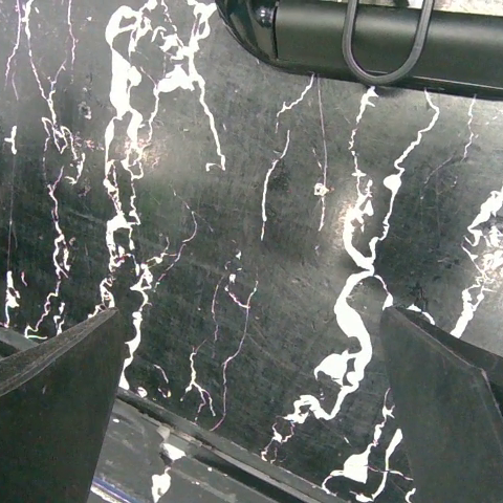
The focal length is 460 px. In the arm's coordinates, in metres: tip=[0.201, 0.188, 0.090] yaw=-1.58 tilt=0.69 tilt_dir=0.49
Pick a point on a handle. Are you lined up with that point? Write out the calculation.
Handle: pixel (401, 43)
Spot straight below the gripper: (313, 254)
Offset right in the image: about 0.036 m
Offset up in the image: about 0.087 m
Image right, in the arm's axes = (cos(yaw), sin(yaw)) = (cos(-1.58), sin(-1.58)) = (-0.009, -1.000)
Image up, in the arm's axes = (-sin(yaw), cos(yaw)) = (1.000, -0.009)
Move = offset right * image right + offset up * image up = 0.036 * (-0.009, -1.000) + 0.087 * (1.000, -0.009) = (0.087, -0.037) m
Target = tip + move = (0.201, 0.188) + (0.087, -0.037) = (0.288, 0.151) m
Length of the move = sqrt(0.087^2 + (-0.037)^2) = 0.095 m
Lined up (within 0.02 m)? 0.095 >= 0.02, so no
